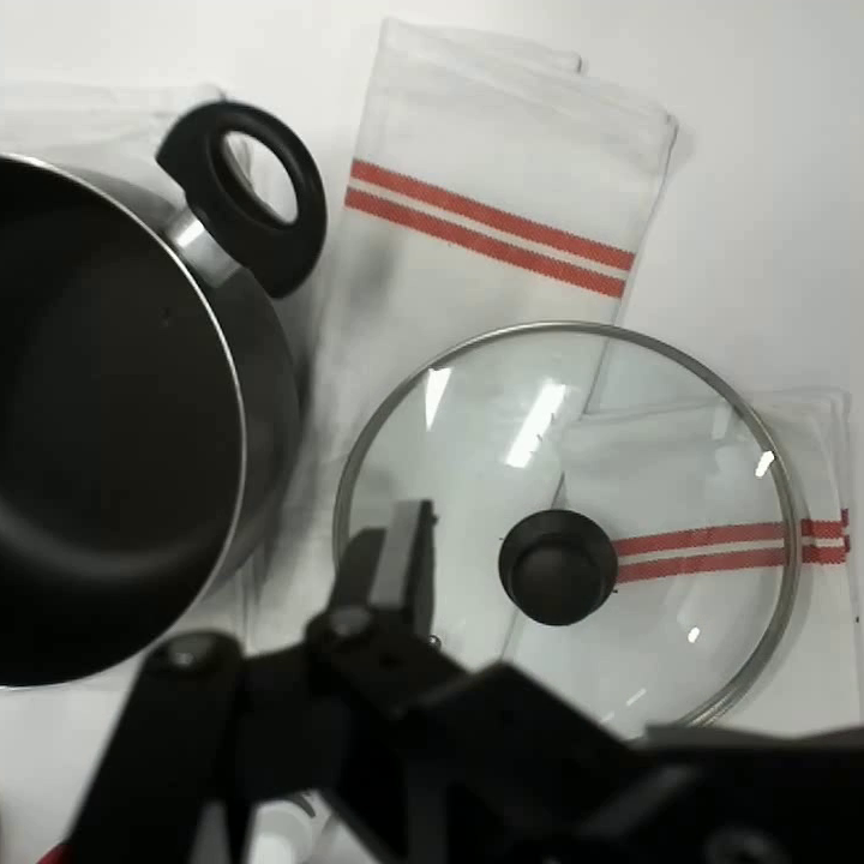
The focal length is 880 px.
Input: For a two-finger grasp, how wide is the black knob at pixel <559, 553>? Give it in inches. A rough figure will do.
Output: 2 inches, roughly.
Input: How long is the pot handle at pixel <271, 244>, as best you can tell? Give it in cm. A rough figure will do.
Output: around 8 centimeters
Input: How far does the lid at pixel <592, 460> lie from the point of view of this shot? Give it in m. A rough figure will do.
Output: It's about 0.47 meters away.
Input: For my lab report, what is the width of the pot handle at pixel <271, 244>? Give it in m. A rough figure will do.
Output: Maybe 0.05 meters.
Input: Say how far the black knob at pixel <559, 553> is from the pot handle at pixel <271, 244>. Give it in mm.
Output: ~195 millimeters
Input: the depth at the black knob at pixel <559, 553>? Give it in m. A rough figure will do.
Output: Estimated at 0.43 meters.
